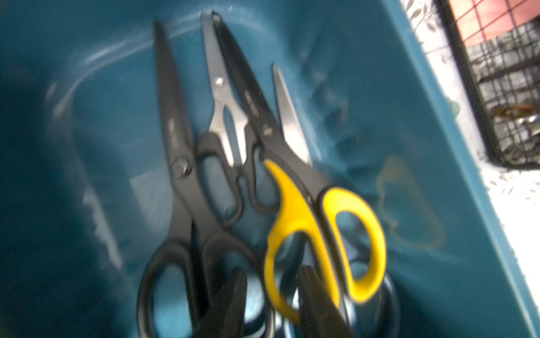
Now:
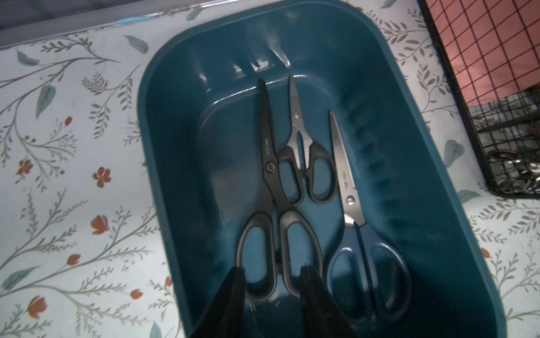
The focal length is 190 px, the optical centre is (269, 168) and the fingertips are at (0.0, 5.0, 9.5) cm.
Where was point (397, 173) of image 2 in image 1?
[376, 153]
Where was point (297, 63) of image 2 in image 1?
out of view
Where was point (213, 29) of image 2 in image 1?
out of view
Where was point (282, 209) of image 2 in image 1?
[207, 233]
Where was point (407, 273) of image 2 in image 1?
[394, 297]
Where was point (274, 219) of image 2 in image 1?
[194, 251]
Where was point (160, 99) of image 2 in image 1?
out of view
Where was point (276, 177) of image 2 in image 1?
[193, 181]
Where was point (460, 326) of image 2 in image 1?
out of view
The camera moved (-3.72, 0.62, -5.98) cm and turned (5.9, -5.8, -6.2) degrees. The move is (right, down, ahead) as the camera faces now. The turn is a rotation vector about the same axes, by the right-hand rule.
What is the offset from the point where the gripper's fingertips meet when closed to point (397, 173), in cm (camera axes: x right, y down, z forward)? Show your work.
Match in image 1: (376, 153)
Lens distortion: small, but non-square pixels can throw off triangulation
Depth by eye ≈ 14.0 cm
Right of the camera = (x − centre x) × depth ÷ focal length = (397 − 269) × 14.0 ÷ 190 = 9.4 cm
Down from the camera = (y − centre y) × depth ÷ focal length = (173 − 168) × 14.0 ÷ 190 = 0.4 cm
Offset = (right, down, depth) − fingertips = (9.4, 0.4, 14.0) − (0.0, 5.0, 9.5) = (9.4, -4.6, 4.5) cm
Between the fingers? no
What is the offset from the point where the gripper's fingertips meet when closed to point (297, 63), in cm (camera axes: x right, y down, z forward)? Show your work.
Match in image 1: out of view, so can't triangulate
Depth by eye ≈ 17.2 cm
Right of the camera ≈ 2.6 cm
Down from the camera ≈ -9.0 cm
Offset = (right, down, depth) − fingertips = (2.6, -9.0, 17.2) − (0.0, 5.0, 9.5) = (2.6, -14.0, 7.7) cm
Between the fingers? no
